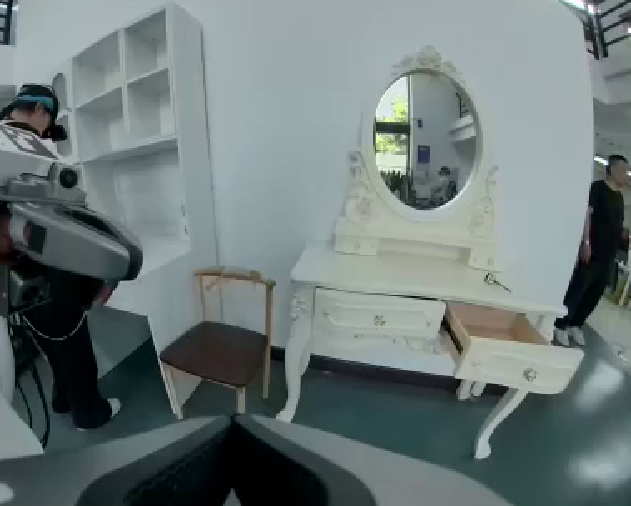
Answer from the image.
Measured from the camera, pixel (150,185) sits behind pixel (400,297) by 0.530 m.
Measured from the camera, pixel (418,408) sits behind pixel (168,415) by 0.295 m.
Measured from the camera, pixel (355,203) sits behind pixel (395,297) by 0.374 m.
Measured point to point, pixel (400,297) and pixel (150,185) are 1.500 m apart.
distance from pixel (165,410) to pixel (395,297) is roughly 1.234 m
